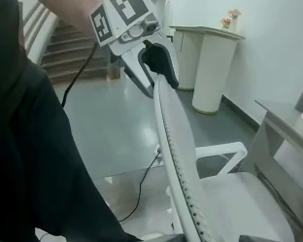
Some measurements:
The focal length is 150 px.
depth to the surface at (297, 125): 45 centimeters
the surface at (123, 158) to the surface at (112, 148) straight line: 14 centimeters
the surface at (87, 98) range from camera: 184 centimeters
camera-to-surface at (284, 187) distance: 61 centimeters
